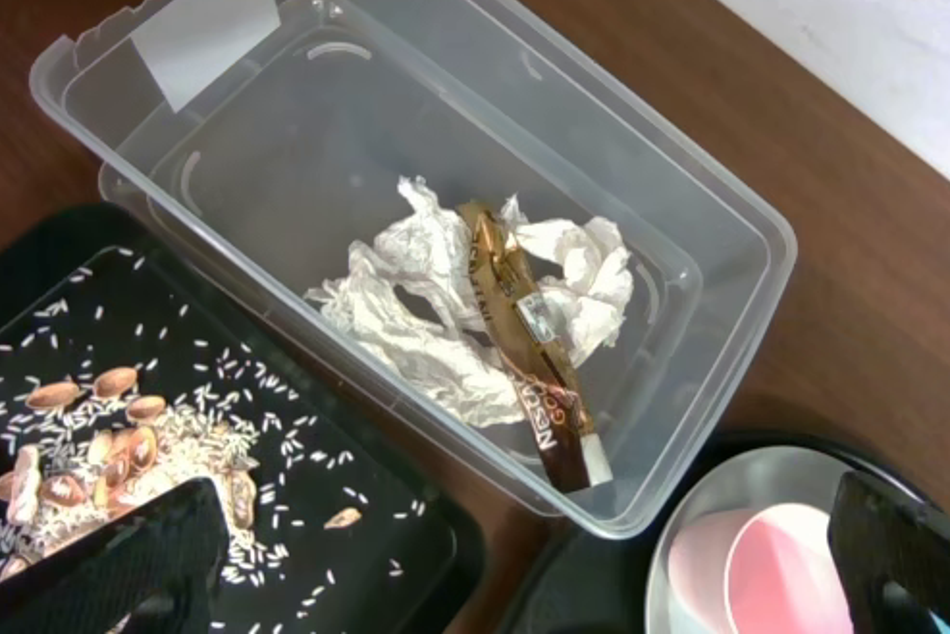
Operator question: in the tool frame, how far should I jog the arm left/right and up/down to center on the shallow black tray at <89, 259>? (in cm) It's 23.4 centimetres to the left and 5.8 centimetres down in the gripper's frame.
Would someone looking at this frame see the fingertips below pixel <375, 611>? No.
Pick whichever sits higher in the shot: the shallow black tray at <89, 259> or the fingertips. In the shot, the shallow black tray at <89, 259> appears higher than the fingertips.
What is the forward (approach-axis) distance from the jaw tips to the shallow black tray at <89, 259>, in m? 0.230 metres from the fingertips.
